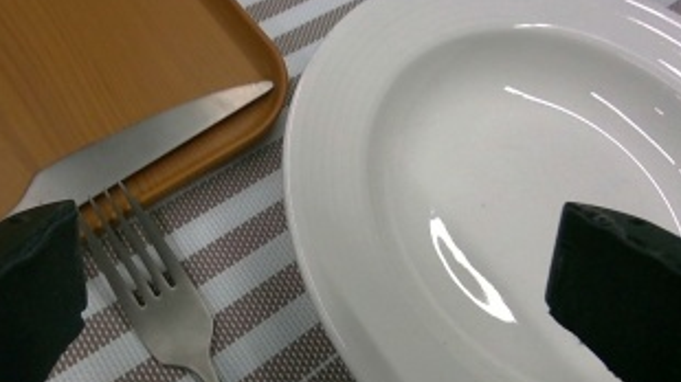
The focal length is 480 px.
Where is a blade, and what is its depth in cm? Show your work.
Position in the image: (88, 170)
Endpoints: (13, 210), (269, 82)
Apparent size = sqrt((269 - 13)**2 + (210 - 82)**2) = 286 px
True size ~ 10.7 cm
Depth = focal length * true size / apparent size = 480 * 10.7 / 286 = 18.0 cm
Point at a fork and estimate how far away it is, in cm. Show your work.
Position in the image: (163, 306)
Endpoints: (144, 342), (205, 307)
Apparent size = sqrt((205 - 144)**2 + (342 - 307)**2) = 70 px
True size ~ 2.2 cm
Depth = focal length * true size / apparent size = 480 * 2.2 / 70 = 15.1 cm
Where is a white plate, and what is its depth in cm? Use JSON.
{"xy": [510, 93], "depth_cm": 20.5}
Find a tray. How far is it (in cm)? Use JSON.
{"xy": [9, 38], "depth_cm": 20.1}
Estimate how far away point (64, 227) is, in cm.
7.9
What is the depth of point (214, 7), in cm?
21.6
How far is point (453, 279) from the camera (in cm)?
16.9
